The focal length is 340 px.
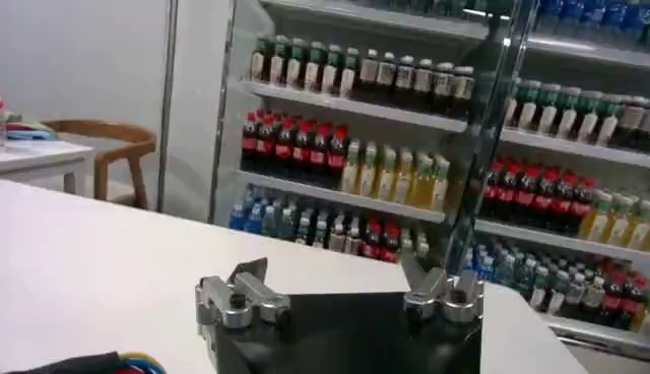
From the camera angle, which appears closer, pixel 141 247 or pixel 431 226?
pixel 141 247

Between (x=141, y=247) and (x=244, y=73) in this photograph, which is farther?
(x=244, y=73)

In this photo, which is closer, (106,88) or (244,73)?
(244,73)

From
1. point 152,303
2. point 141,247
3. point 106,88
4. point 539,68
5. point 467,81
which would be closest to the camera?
point 152,303

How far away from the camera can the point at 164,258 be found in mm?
512

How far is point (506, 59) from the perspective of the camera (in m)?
1.094

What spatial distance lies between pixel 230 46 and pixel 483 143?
954 millimetres

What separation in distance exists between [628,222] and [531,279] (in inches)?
16.38

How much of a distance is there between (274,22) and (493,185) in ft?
3.893

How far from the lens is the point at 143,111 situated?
79.24 inches

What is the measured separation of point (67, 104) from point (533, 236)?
8.693 ft

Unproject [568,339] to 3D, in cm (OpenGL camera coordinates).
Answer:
(93.2, -57.0, -129.4)

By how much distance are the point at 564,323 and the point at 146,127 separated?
2.342 m

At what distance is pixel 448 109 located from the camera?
1.304 m

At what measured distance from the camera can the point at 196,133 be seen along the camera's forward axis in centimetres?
199.6

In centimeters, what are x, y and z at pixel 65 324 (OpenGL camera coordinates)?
(-27.8, -13.8, -35.0)

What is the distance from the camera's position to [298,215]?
4.905ft

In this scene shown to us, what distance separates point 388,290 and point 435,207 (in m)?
0.873

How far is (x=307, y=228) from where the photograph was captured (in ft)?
4.660

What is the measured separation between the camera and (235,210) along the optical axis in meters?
1.449

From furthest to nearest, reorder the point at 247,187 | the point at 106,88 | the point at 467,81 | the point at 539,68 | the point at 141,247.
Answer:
the point at 106,88
the point at 247,187
the point at 539,68
the point at 467,81
the point at 141,247

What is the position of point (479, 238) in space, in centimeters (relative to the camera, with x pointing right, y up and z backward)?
(68.4, -20.3, -151.7)

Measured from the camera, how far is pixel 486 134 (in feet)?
3.827
